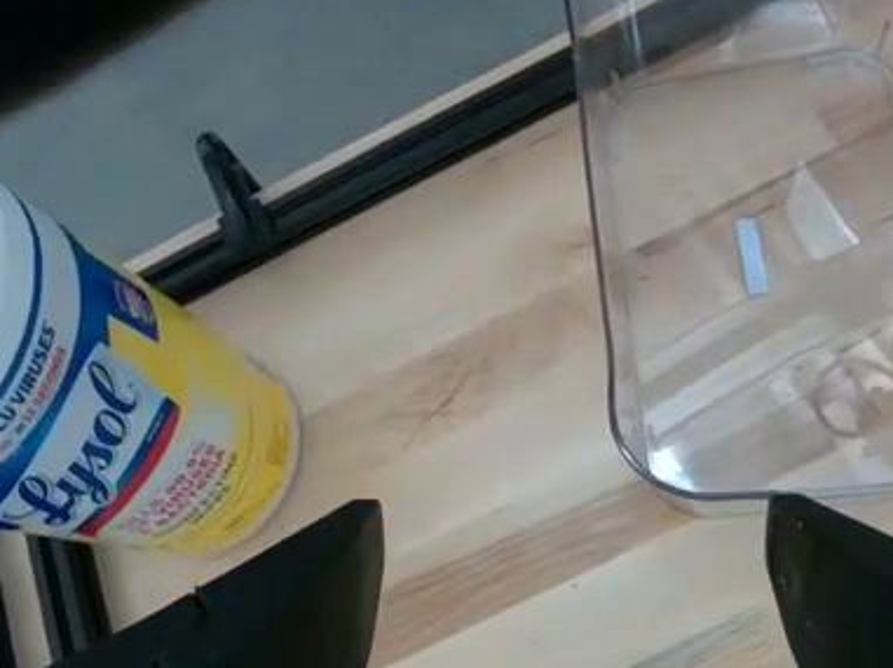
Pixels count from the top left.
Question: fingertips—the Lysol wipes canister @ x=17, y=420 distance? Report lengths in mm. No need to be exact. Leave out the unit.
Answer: 191

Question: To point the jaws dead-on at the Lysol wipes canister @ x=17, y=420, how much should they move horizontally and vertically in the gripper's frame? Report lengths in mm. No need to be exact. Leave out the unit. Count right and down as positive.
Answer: [-155, 24]

